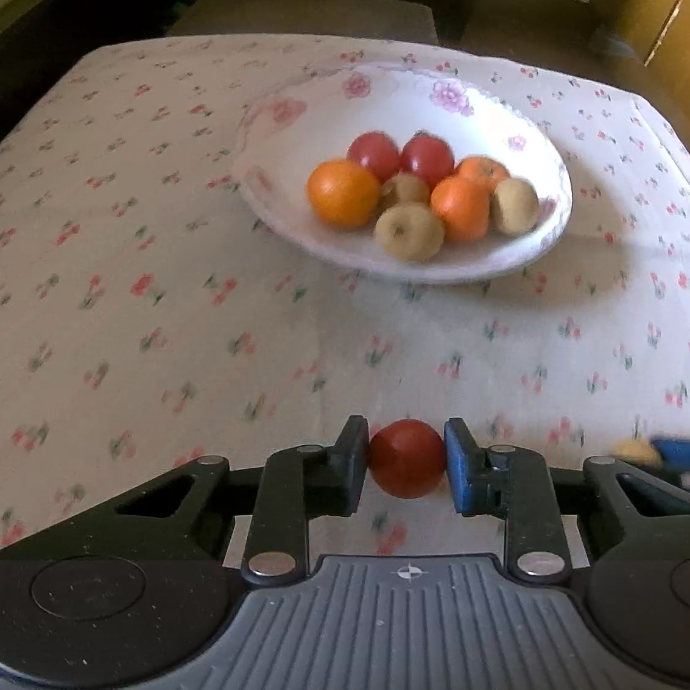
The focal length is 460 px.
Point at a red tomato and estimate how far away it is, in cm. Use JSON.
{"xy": [405, 460], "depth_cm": 14.1}
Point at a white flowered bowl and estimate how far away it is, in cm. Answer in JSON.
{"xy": [307, 122], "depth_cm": 25.7}
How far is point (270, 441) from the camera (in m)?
0.173
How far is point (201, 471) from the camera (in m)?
0.089
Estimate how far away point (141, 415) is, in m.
0.164
